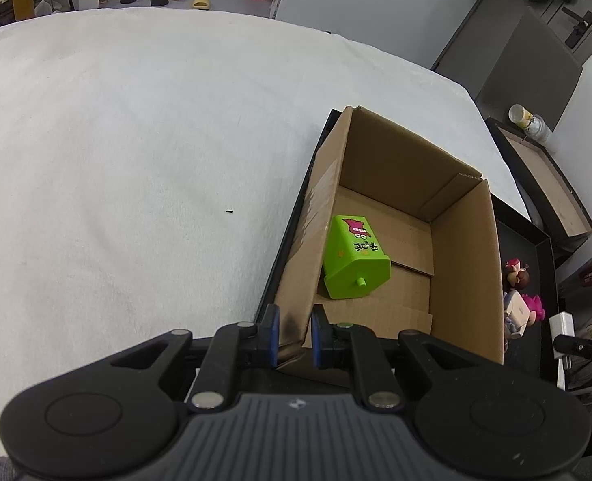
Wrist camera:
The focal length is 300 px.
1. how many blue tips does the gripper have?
two
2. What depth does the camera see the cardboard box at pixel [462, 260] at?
24.5cm
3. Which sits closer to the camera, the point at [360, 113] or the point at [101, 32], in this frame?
the point at [360, 113]
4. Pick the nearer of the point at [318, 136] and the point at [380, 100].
the point at [318, 136]
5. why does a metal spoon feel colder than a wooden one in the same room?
metal conducts heat away from your hand faster than wood does.
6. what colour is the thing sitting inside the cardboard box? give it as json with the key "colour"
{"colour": "green"}
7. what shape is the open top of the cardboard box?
roughly rectangular
